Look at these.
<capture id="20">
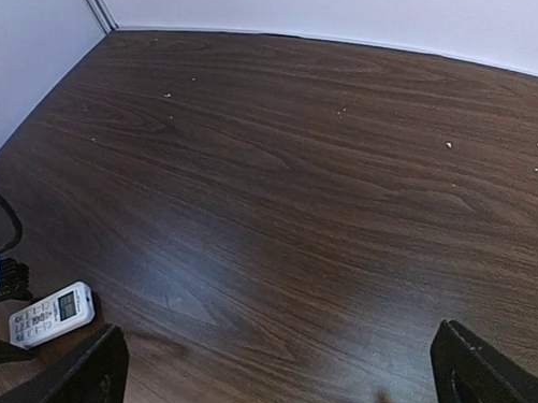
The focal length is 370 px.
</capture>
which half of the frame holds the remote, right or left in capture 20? left
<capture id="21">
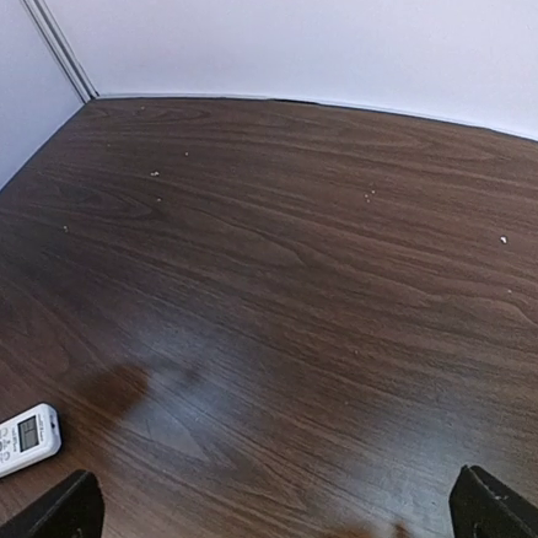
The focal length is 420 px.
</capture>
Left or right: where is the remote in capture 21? left
